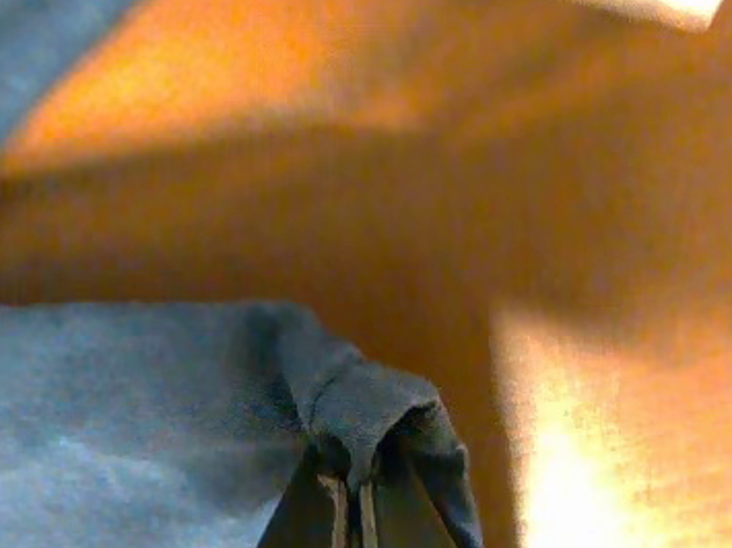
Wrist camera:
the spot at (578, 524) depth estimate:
14.3 cm
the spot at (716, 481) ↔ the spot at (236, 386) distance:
10.0 cm
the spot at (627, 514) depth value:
14.1 cm
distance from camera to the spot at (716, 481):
13.6 cm
